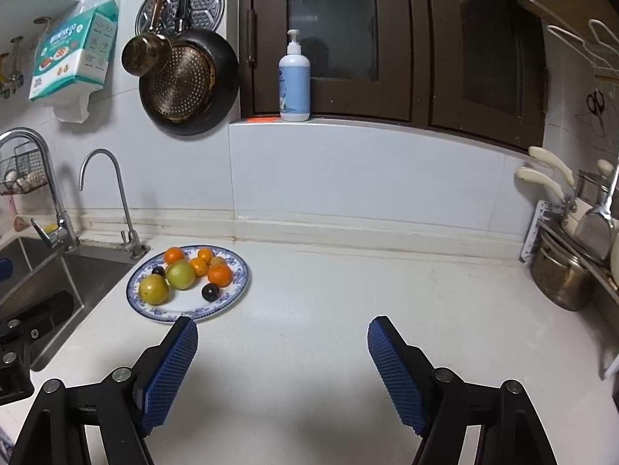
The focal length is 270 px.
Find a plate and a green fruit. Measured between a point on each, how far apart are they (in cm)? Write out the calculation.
Plate: at (187, 302), depth ≈ 40.6 cm
Green fruit: at (180, 274), depth ≈ 41.4 cm
Difference in the image plane ≈ 4.5 cm
Depth difference = 41.4 - 40.6 = 0.8 cm
Distance = √(difference in the image plane² + depth difference²) = √(4.5² + 0.8²) = 4.6 cm
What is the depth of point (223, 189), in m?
0.56
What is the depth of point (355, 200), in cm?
52.2
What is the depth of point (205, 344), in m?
0.34
